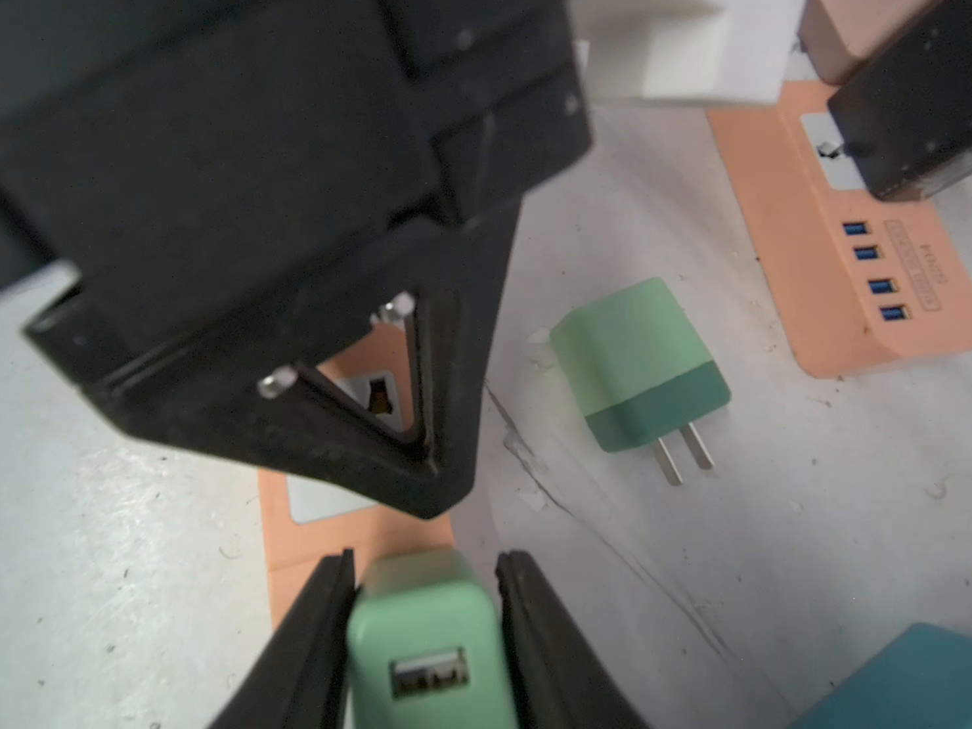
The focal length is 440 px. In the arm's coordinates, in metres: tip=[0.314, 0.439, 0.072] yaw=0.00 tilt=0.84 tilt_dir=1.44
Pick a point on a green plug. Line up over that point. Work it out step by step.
Green plug: pixel (423, 617)
Going straight down, the gripper lands at: (425, 578)
Gap right in the image: about -0.004 m
Gap up in the image: about -0.002 m
Image right, in the arm's axes = (cos(yaw), sin(yaw)) = (cos(0.00), sin(0.00)) = (1.000, 0.000)
Image up, in the arm's axes = (-sin(yaw), cos(yaw)) = (0.000, 1.000)
Move = gap right * image right + gap up * image up = -0.004 * (1.000, 0.000) + (-0.002) * (0.000, 1.000) = (-0.004, -0.002) m
Target = tip + move = (0.314, 0.439) + (-0.004, -0.002) = (0.310, 0.437) m
Length of the move = sqrt((-0.004)^2 + (-0.002)^2) = 0.004 m
Already lined up (within 0.02 m)? 0.004 < 0.02, so yes
